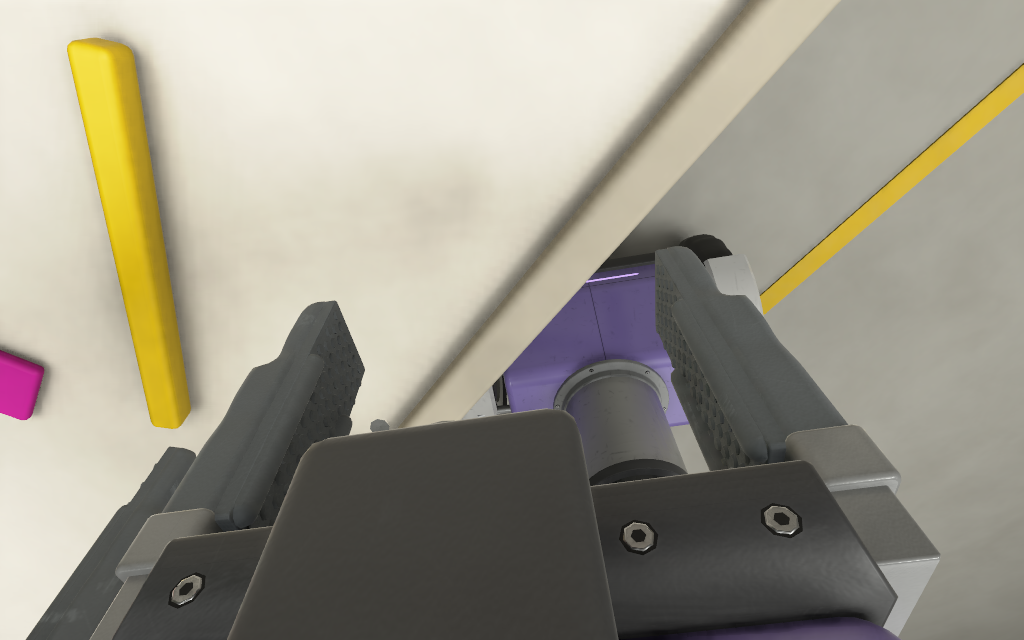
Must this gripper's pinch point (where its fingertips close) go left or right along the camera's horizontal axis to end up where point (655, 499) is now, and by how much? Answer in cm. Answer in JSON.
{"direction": "right", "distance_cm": 2.3}

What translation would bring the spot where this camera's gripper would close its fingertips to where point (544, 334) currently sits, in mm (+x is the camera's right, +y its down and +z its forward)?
(60, 27, 725)

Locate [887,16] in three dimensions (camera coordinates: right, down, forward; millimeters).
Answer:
(651, -526, 884)

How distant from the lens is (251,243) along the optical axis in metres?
0.247

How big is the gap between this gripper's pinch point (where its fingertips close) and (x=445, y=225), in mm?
101

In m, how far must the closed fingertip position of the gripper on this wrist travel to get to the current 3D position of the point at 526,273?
0.098

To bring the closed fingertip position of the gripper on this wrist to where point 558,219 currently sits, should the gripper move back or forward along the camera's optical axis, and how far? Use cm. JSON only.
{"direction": "forward", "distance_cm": 8.6}

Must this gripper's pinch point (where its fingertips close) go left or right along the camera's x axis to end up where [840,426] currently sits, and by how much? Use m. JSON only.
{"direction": "right", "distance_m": 0.058}

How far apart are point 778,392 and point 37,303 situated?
0.339 m

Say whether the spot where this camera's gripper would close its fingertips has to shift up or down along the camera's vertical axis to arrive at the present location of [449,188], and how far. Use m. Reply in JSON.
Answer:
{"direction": "up", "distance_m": 0.058}

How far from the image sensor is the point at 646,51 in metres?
0.205

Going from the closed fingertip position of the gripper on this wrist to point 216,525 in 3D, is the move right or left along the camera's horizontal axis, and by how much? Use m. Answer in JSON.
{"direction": "left", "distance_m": 0.050}

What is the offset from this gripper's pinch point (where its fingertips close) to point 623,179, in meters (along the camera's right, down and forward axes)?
(0.052, -0.058, 0.061)

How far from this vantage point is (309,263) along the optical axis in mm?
254

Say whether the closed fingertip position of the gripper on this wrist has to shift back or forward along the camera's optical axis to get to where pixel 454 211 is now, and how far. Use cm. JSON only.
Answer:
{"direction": "forward", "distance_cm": 8.2}

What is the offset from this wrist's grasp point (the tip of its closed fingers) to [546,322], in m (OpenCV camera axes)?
(0.021, 0.003, 0.102)

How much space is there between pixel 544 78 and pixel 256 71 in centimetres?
11.6

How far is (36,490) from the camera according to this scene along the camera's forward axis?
343mm

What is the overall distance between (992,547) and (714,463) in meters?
2.522

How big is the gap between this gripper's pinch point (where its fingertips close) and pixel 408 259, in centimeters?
11.1
